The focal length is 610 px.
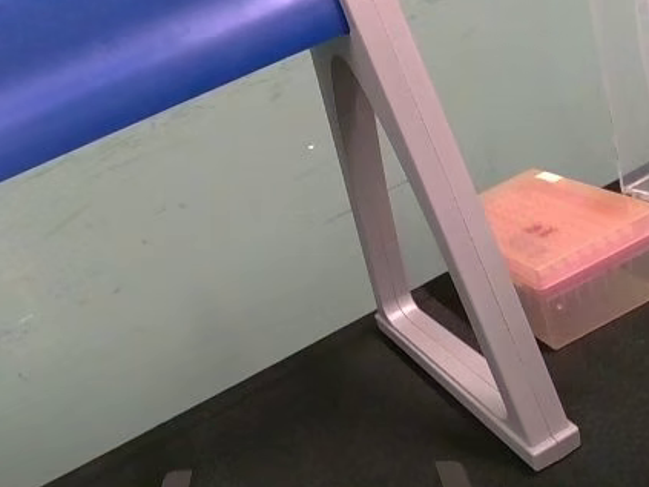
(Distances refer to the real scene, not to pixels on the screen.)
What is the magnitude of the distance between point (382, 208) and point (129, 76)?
0.540 ft

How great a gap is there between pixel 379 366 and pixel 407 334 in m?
0.026

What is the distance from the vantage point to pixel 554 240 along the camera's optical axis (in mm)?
311

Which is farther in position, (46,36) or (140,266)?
(140,266)

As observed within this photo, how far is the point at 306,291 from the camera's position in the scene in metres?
0.714

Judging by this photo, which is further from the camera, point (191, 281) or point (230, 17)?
point (191, 281)

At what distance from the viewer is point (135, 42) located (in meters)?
0.220

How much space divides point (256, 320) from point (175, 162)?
20.7 cm

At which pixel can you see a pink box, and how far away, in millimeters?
(571, 251), 302 millimeters

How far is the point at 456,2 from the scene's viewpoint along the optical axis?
67.3 cm

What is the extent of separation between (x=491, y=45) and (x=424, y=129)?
526mm

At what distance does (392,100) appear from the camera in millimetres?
236

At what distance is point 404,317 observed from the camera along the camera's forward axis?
0.385 metres

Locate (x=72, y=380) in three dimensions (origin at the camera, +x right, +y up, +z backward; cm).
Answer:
(-28.2, -15.3, -66.4)

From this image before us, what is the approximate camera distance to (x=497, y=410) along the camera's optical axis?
295mm

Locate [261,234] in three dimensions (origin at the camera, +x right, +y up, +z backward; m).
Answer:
(-0.070, 0.010, -0.675)

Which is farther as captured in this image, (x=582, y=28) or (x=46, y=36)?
(x=582, y=28)

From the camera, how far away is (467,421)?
0.314 meters
